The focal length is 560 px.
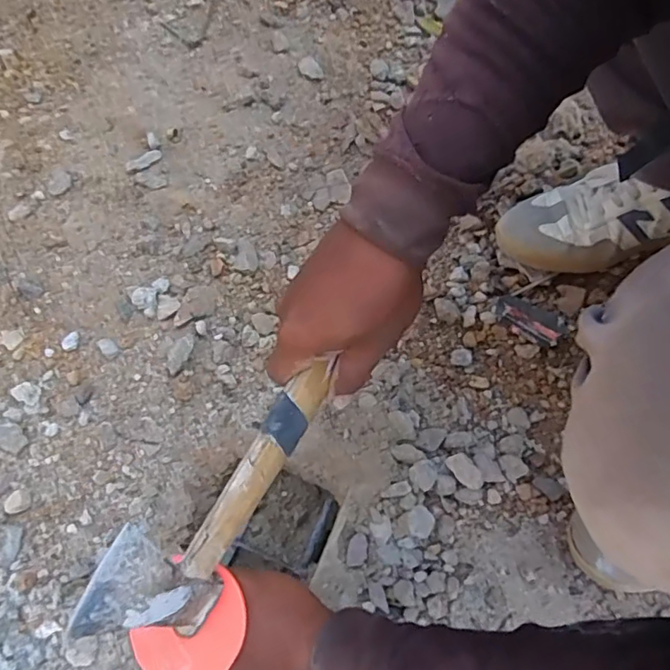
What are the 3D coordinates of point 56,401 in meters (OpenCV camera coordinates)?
(-0.256, 0.061, 0.513)

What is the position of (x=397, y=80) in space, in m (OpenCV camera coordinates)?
(0.082, -0.336, 0.738)

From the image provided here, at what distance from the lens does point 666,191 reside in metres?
0.542

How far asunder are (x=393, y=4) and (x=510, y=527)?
698mm

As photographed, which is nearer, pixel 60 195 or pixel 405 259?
pixel 405 259

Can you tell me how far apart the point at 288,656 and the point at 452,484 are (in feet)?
0.740

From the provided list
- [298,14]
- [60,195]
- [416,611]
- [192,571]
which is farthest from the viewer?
[298,14]

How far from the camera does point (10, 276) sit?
559 millimetres

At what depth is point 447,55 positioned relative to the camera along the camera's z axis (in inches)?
11.95

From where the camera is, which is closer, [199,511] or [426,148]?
[426,148]

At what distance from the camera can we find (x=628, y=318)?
0.712 ft

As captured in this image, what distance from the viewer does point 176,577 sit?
324 millimetres

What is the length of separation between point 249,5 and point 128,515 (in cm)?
64.4

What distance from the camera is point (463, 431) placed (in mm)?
545

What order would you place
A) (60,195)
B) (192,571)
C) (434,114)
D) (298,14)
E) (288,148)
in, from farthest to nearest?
(298,14) → (288,148) → (60,195) → (192,571) → (434,114)

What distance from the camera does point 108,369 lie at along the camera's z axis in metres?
0.534

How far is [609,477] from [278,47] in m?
0.682

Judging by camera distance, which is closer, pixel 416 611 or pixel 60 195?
pixel 416 611

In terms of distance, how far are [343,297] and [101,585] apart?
0.644 ft

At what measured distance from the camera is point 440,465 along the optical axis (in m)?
0.527

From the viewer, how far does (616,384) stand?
0.191m

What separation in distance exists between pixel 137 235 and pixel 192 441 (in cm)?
22.6

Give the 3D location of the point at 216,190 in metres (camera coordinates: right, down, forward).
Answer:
(-0.131, -0.161, 0.621)
